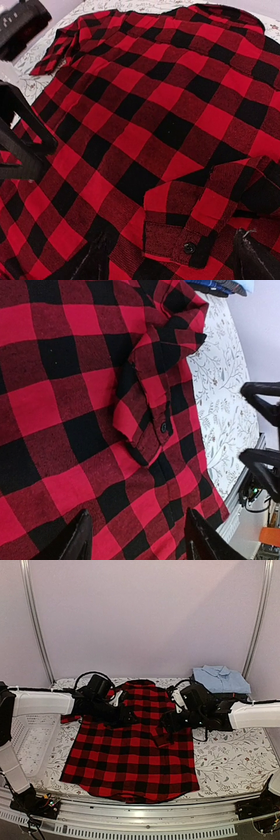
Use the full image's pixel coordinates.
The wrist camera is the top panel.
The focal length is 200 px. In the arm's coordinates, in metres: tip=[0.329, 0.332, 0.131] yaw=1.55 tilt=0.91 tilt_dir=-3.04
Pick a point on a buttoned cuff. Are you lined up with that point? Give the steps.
Buttoned cuff: at (184, 241)
Where the gripper would land if lowered vertically: (186, 235)
Gap right in the image ≈ -0.002 m
Gap up in the image ≈ -0.006 m
Image right, in the arm's axes = (cos(yaw), sin(yaw)) = (cos(1.55), sin(1.55)) = (0.021, 1.000)
Image up, in the arm's axes = (-sin(yaw), cos(yaw)) = (-1.000, 0.021)
Move = gap right × image right + gap up × image up = -0.002 × (0.021, 1.000) + (-0.006) × (-1.000, 0.021) = (0.006, -0.002) m
Goal = tip + move = (0.329, 0.332) + (0.006, -0.002) = (0.335, 0.330) m
Length of the move = √(0.006² + (-0.002)²) = 0.006 m
Lined up (within 0.02 m)? 0.006 < 0.02, so yes
